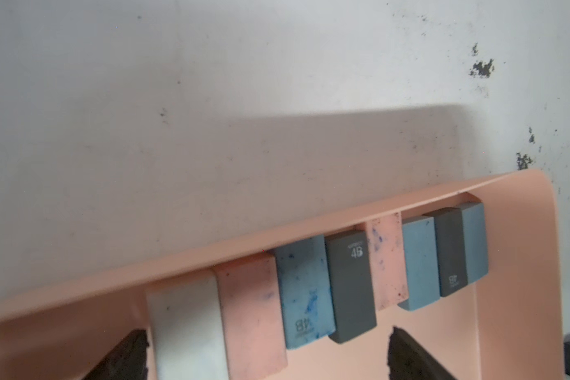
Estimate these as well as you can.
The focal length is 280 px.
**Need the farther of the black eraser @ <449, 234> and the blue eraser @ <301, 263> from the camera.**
the black eraser

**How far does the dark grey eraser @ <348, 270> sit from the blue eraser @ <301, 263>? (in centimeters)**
2.6 centimeters

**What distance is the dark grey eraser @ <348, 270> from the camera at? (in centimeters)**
12.9 centimeters

